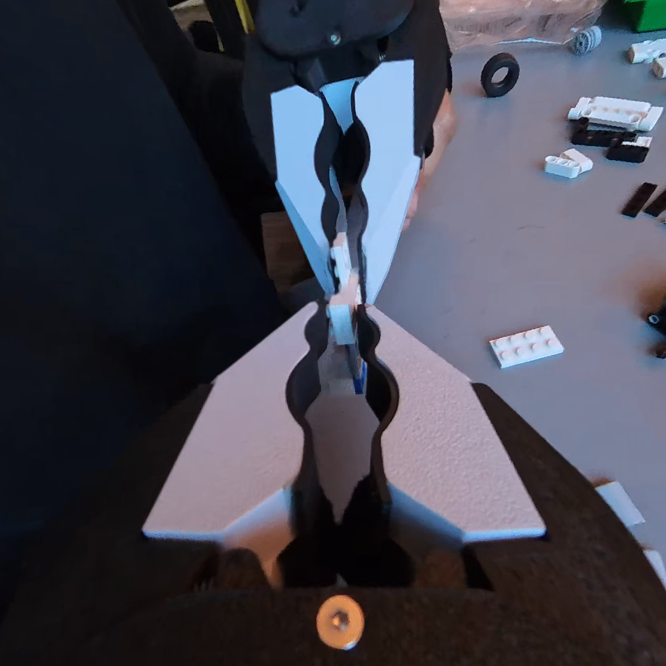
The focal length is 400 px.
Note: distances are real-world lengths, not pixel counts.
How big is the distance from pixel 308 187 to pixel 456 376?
4.57 inches

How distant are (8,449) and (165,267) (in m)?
0.115

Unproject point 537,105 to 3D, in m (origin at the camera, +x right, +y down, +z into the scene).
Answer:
(0.171, -0.189, 0.334)

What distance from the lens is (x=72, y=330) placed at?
19.8cm

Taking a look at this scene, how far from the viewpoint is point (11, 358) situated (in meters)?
0.180

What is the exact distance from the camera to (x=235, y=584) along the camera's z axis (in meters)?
0.056

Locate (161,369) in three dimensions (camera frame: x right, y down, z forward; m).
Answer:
(-0.101, 0.023, 0.238)

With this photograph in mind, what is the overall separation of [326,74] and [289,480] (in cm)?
18.8

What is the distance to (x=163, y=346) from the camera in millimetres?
239

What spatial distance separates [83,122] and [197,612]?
22.4 centimetres

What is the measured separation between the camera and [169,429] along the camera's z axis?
8.3 centimetres

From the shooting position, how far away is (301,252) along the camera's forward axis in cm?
141.7

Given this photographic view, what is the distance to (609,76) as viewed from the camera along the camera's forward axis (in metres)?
0.336

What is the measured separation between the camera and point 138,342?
0.743ft

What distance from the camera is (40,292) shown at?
7.24 inches

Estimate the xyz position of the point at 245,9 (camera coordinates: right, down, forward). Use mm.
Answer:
(-123, -456, 588)
